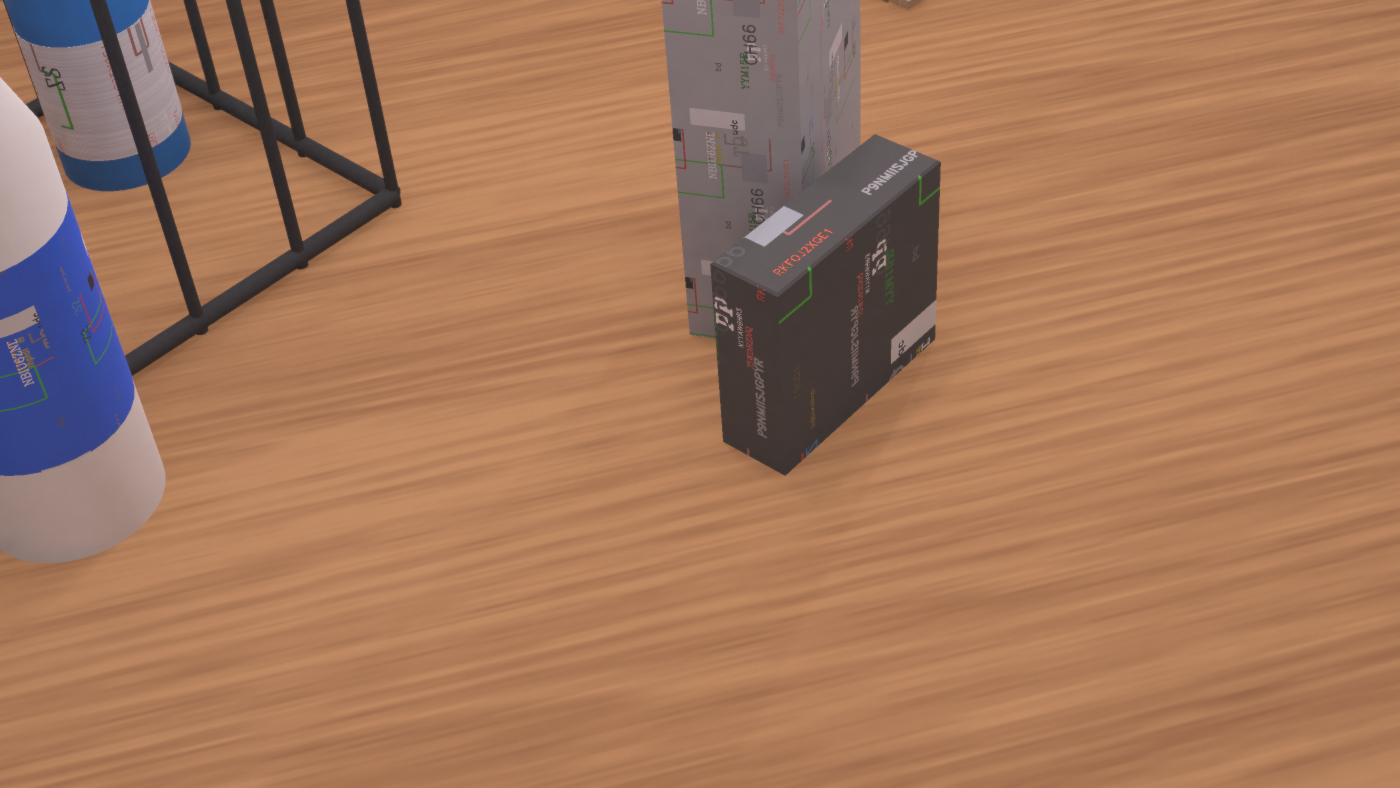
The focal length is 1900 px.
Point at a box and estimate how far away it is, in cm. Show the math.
Pixel: (826, 301)
Edge pixels: (720, 395), (939, 195)
Size in pixels = √((939 - 720)² + (395 - 195)²) = 297 px
Real size ≈ 9.7 cm
Depth = focal length · real size / size in pixels = 1900 · 9.7 / 297 = 62.1 cm
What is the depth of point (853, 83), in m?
0.67
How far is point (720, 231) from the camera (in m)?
0.64
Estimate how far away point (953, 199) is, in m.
0.72
